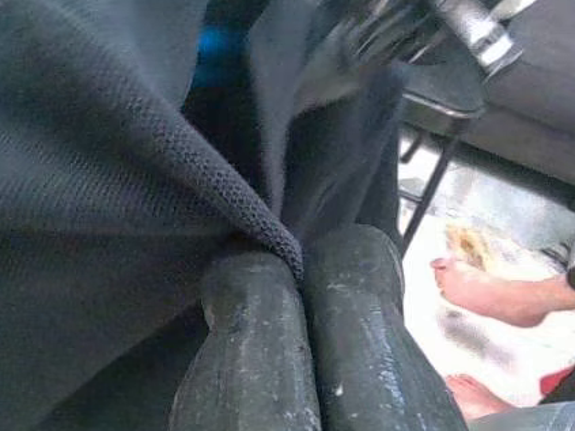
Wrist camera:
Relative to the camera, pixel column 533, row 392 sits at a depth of 38.8 in.
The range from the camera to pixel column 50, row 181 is 3.1 in.
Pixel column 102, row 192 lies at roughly 3.2 in from the camera.
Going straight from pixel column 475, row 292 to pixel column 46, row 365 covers 34.8 in.
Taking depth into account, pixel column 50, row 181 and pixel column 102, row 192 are 0.3 in apart.
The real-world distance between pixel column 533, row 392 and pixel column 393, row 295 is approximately 41.3 in.
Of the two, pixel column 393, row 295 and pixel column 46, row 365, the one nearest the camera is pixel column 393, row 295.
